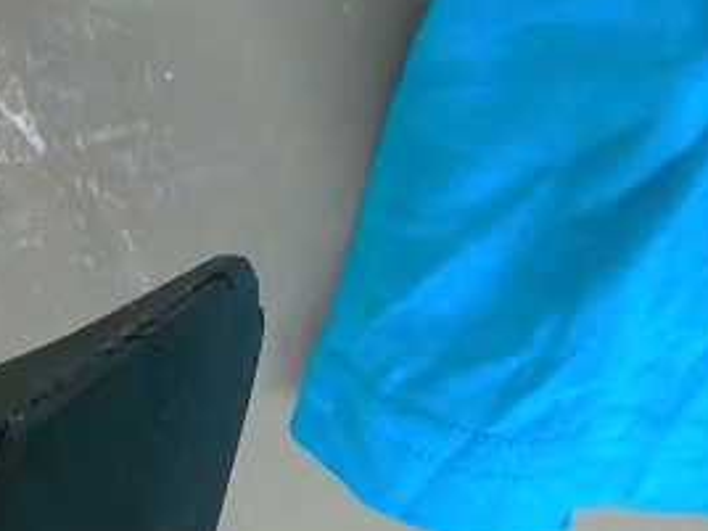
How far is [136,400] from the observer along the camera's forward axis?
0.377 feet

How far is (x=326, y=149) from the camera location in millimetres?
202

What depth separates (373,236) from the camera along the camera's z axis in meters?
0.19

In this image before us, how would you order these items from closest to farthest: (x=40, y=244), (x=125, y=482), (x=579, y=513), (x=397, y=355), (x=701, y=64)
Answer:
(x=125, y=482), (x=701, y=64), (x=397, y=355), (x=40, y=244), (x=579, y=513)

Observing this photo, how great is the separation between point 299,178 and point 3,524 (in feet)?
0.40

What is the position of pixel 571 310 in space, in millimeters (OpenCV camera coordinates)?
(39, 8, 181)

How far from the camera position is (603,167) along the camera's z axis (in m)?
0.18

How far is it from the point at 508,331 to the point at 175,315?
0.248ft

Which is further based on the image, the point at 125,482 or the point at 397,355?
the point at 397,355

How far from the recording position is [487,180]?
0.18 metres

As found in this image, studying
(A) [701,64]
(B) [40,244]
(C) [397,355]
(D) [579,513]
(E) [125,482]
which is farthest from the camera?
(D) [579,513]

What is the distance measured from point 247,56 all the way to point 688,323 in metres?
0.10

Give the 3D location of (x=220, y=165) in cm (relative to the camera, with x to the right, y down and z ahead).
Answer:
(-2.5, -2.0, 20.4)

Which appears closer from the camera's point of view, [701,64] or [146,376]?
[146,376]

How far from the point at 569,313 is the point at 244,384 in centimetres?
6.1

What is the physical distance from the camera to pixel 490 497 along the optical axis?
18.9cm

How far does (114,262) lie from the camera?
213 mm

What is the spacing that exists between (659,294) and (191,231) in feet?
0.30

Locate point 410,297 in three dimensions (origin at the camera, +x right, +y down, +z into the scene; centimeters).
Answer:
(1.1, 0.5, 18.9)

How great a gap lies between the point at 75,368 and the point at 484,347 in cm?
9.2

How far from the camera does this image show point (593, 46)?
0.17 metres

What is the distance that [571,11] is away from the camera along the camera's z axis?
0.557 ft

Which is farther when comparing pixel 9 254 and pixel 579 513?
pixel 579 513
